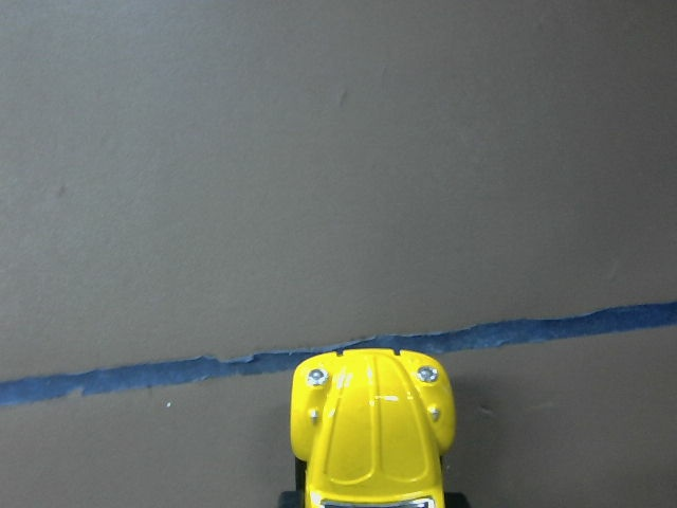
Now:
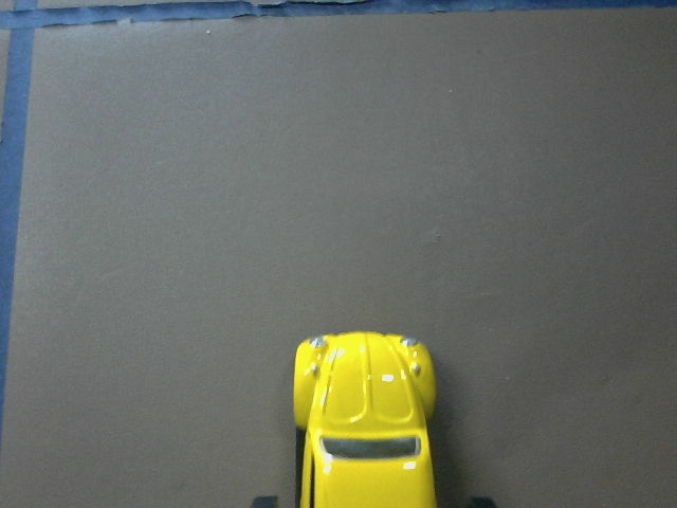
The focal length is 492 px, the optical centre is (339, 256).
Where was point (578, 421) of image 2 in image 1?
out of view
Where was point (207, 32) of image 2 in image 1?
[167, 404]
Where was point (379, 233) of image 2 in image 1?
out of view
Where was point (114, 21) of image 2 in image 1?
[62, 396]
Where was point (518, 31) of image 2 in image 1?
[530, 375]
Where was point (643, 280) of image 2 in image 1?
out of view
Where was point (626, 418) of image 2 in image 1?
out of view
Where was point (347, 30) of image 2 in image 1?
hidden
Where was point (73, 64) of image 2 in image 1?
[23, 457]
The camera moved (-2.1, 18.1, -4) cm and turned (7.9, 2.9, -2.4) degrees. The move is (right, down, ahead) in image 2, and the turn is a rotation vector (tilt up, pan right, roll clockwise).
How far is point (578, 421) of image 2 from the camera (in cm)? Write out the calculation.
Same point in image 1: out of view, so can't triangulate
Depth by eye ≈ 18.3 cm
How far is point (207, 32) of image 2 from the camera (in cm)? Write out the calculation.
Same point in image 1: (167, 404)
Lens distortion: small
With the camera's turn undone = (167, 404) rotated by (-7.9, -2.9, 2.4) degrees = (120, 477)
Parallax in y = 477 - 32 = 445 px
Pixels from centre = 477 - 256 = 221 px
Depth = (focal length * move down - pixels from centre * move ahead) / parallax = (492 * 18.1 - 221 * (-4)) / 445 = (8905.2 - (-884)) / 445 = 9789.2 / 445 = 22.0 cm
